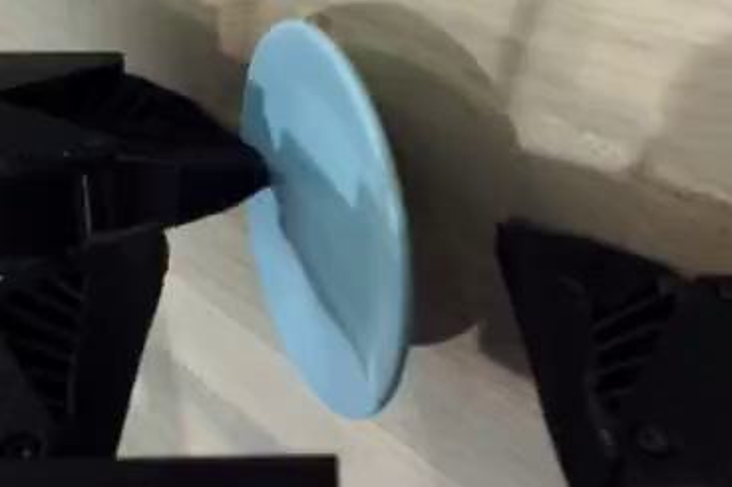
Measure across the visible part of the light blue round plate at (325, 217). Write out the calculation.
True size ≈ 10.8 cm
Opposite edges: (305, 22), (349, 415)
Size in the image = sqrt((349 - 305)^2 + (415 - 22)^2) = 395 px
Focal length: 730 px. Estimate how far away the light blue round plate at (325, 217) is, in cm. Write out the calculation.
Distance from the camera = focal length * true size / size in the image = 730 * 10.8 / 395 = 20.0 cm
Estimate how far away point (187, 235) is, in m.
0.298
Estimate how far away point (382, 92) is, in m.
0.216
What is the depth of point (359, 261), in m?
0.190
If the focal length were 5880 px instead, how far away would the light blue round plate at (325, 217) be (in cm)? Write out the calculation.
Distance from the camera = focal length * true size / size in the image = 5880 * 10.8 / 395 = 160.8 cm
